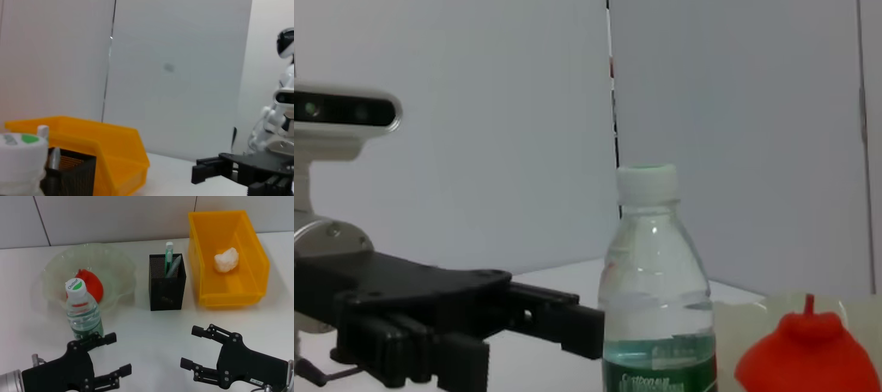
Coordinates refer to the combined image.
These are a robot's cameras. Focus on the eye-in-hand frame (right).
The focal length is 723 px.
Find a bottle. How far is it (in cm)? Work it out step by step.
Location: (657, 303)
Edges: (600, 287), (707, 281)
Size in the image = √((707 − 600)² + (287 − 281)²) = 107 px
Physical size ≈ 5.6 cm
Distance = focal length × physical size / size in the image = 723 × 5.6 / 107 = 37.8 cm
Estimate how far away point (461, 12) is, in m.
0.897
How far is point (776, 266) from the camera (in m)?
0.744
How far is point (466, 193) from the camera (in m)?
0.904
